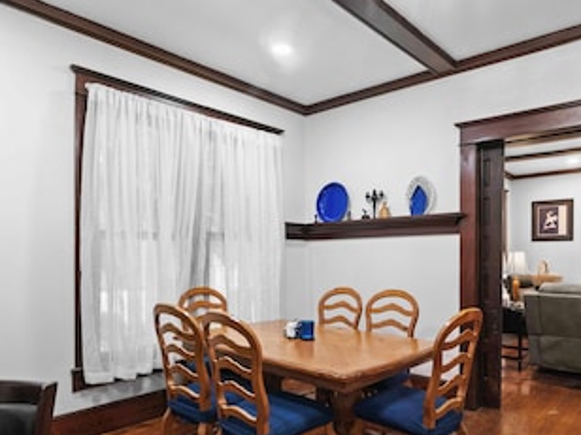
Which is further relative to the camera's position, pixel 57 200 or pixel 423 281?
pixel 423 281

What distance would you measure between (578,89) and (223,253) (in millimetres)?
2869

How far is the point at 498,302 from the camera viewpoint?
3317 mm

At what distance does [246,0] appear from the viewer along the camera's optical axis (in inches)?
112

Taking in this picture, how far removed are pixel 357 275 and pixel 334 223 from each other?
0.55 meters

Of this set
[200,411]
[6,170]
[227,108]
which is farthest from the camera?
[227,108]

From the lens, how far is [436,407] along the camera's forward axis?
80.5 inches

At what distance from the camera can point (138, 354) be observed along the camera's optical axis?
3.17 meters

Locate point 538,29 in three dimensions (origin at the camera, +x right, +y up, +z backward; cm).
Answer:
(169, 126, -297)

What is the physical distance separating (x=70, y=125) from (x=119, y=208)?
60 centimetres

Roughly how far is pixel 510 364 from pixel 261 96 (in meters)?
3.72

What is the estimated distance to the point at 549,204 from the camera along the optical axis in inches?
292

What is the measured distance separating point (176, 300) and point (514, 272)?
5877 mm

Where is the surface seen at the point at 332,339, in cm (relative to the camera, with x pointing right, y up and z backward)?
(27, -73, -264)

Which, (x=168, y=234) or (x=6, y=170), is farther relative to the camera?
(x=168, y=234)

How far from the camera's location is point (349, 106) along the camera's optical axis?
4381mm

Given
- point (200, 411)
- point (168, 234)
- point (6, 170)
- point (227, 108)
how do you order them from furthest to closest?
point (227, 108) > point (168, 234) > point (6, 170) > point (200, 411)

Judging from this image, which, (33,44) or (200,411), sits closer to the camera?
(200,411)

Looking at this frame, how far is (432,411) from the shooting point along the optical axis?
1.94 metres

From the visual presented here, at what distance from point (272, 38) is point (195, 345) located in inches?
87.2

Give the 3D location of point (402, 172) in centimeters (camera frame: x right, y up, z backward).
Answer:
(100, 39, -392)

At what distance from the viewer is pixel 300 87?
4.23 m

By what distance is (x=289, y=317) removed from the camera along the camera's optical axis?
452cm
